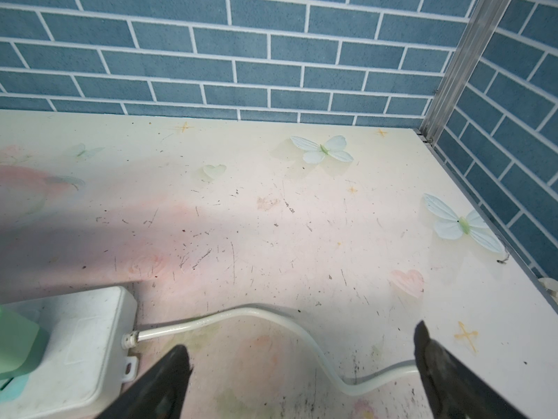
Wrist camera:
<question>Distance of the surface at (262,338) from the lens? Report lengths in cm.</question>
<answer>20.9 cm.</answer>
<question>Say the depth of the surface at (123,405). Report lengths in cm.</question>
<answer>6.7 cm.</answer>
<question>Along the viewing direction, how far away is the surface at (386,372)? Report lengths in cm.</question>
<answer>18.8 cm.</answer>
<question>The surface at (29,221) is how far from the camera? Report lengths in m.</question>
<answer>0.295 m.</answer>
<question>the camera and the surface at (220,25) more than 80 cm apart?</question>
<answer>No.</answer>
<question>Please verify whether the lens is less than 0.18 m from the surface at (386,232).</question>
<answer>No.</answer>
